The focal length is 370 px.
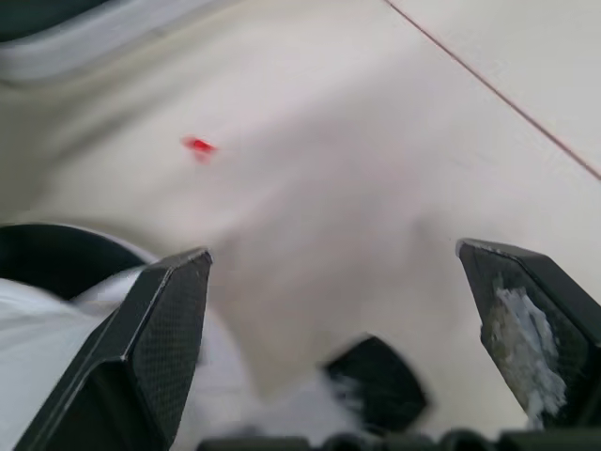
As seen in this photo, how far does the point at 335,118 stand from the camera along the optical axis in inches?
6.25

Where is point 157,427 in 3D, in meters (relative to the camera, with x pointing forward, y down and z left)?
(0.066, 0.035, 0.026)

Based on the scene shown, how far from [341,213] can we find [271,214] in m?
0.027

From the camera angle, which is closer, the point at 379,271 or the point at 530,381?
the point at 530,381

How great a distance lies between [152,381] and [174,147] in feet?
0.355

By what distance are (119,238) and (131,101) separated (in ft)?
0.207

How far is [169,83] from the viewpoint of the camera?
0.162m

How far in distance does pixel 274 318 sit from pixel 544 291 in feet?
0.271

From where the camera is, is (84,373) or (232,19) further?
(232,19)

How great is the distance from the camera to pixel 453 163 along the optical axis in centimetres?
15.3

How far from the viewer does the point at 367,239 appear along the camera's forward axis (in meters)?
0.140

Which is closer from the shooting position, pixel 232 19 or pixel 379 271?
pixel 379 271

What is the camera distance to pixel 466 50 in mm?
178

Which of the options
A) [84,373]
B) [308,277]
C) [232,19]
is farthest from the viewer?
[232,19]

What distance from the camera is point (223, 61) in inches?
6.60

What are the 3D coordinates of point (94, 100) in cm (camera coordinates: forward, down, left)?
(15.7, -5.6, 8.9)

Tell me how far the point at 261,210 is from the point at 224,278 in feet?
0.097

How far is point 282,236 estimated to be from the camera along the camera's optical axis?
139 mm

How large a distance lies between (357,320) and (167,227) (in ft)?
0.255

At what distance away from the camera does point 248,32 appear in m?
0.175

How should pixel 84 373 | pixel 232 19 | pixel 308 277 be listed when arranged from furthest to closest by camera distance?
1. pixel 232 19
2. pixel 308 277
3. pixel 84 373

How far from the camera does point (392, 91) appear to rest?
0.166 m

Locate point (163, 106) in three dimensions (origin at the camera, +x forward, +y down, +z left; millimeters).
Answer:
(158, -53, 59)
